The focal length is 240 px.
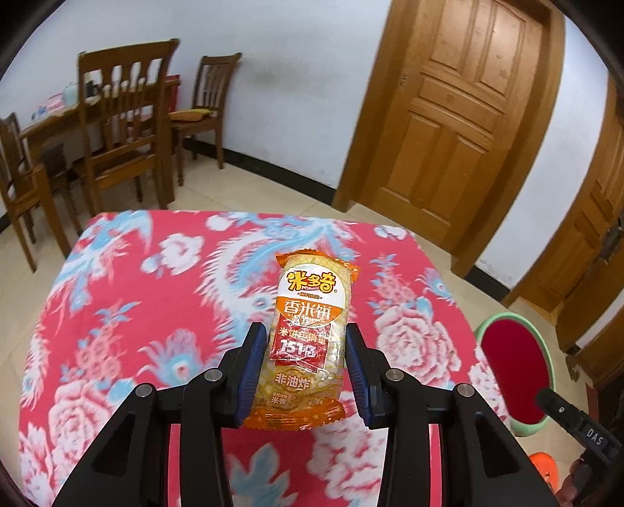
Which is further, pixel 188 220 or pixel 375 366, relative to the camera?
pixel 188 220

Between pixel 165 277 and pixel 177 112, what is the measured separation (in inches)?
65.47

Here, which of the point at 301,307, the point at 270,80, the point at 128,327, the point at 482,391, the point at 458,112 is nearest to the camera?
the point at 301,307

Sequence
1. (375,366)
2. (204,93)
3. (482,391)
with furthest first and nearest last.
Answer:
(204,93)
(482,391)
(375,366)

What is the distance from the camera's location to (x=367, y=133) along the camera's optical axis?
116.0cm

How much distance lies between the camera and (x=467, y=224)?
130.2cm

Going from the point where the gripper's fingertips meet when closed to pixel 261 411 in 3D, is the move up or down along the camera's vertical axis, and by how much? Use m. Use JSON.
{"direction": "down", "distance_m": 0.032}

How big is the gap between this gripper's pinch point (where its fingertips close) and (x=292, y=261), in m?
0.040

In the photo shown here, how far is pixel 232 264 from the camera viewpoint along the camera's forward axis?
0.279m

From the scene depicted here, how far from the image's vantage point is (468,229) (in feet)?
4.280

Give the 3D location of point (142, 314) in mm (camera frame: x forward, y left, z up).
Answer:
(202, 169, -48)

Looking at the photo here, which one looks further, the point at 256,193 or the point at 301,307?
the point at 256,193

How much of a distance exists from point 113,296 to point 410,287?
1.244 ft

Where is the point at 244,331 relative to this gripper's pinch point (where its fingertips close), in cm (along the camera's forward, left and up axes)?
(9.0, 6.0, -2.7)

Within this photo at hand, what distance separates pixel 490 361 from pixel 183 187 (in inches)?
70.16

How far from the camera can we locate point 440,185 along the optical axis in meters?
1.286

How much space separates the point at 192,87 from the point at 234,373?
2176 millimetres

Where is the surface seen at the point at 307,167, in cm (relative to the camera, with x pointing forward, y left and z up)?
(148.2, -0.2, 65.0)

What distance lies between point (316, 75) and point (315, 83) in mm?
52

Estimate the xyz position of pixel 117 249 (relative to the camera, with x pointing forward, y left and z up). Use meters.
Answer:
(0.249, 0.254, 0.024)

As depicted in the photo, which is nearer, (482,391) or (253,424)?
(253,424)

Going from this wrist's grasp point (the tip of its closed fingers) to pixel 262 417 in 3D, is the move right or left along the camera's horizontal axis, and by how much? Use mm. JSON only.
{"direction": "left", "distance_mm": 20}

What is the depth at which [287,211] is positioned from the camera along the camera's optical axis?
1416mm

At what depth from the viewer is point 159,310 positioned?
0.694 feet

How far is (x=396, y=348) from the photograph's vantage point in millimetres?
240

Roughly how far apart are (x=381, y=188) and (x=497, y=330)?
1.322 m

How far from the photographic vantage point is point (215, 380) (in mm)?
72
